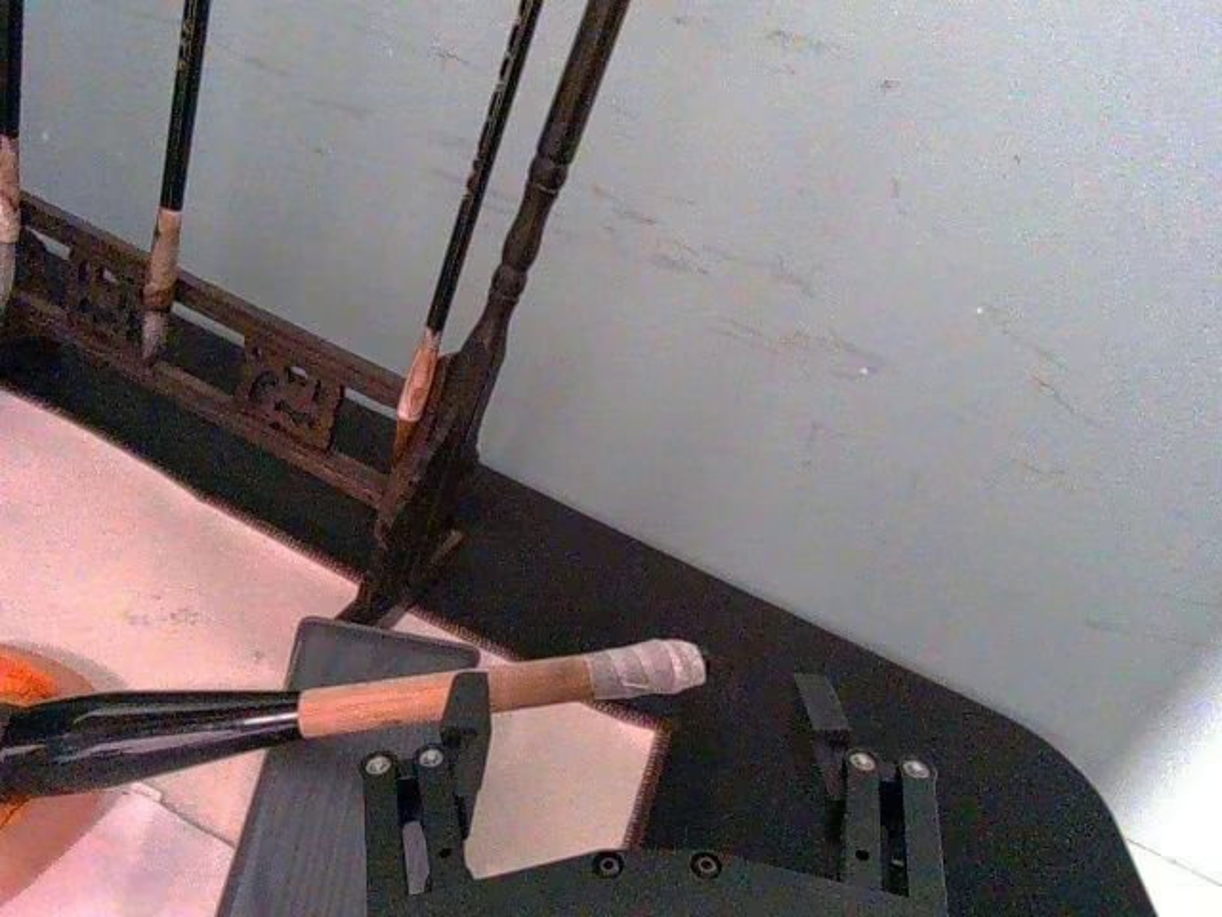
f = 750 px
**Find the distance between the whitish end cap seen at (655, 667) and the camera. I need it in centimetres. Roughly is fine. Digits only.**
22

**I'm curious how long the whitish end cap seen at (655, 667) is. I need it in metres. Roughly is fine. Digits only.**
0.03

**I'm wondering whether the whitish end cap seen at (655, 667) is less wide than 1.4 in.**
Yes

